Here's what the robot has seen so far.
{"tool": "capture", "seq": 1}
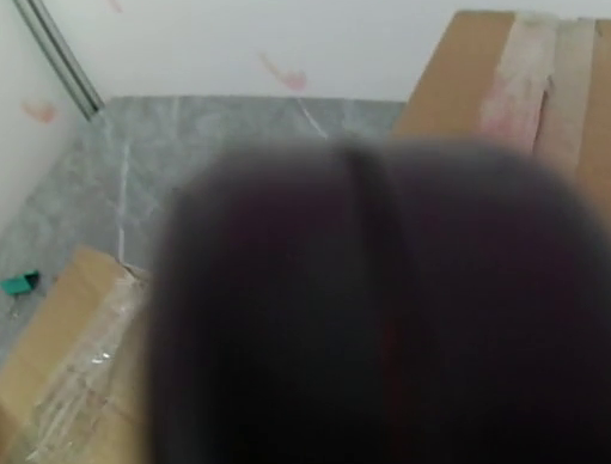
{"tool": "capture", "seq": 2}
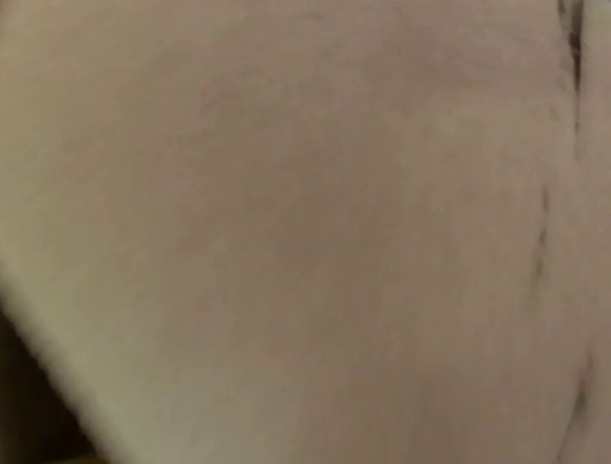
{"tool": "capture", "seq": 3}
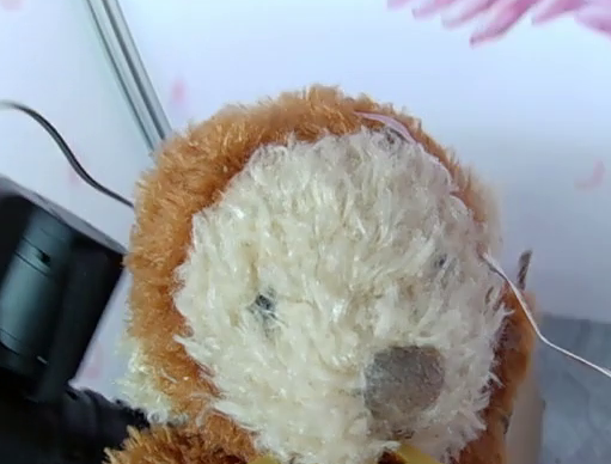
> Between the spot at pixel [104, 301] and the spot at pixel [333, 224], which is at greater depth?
The spot at pixel [104, 301]
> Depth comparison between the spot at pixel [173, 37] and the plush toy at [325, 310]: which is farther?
The spot at pixel [173, 37]
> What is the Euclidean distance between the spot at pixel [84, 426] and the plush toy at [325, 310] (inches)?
6.4 in
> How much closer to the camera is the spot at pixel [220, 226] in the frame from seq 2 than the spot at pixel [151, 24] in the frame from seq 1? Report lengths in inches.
20.8 in
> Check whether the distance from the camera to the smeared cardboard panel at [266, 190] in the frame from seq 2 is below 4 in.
Yes
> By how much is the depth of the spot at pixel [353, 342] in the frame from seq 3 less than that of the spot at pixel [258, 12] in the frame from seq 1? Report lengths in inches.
16.4 in
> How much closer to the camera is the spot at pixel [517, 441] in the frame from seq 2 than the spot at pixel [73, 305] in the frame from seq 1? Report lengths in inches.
7.4 in
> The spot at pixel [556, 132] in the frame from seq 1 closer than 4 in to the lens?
No
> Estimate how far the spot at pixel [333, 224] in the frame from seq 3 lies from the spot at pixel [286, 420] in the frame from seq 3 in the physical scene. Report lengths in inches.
1.2 in
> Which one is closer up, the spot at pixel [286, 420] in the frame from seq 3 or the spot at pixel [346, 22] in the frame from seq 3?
The spot at pixel [286, 420] in the frame from seq 3
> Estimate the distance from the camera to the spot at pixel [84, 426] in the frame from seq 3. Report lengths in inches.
7.2 in
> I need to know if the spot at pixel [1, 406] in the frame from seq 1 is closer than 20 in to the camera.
Yes
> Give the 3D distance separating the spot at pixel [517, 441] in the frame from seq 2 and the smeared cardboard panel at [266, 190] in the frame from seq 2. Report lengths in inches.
1.2 in
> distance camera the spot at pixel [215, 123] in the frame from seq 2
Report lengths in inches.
1.7 in
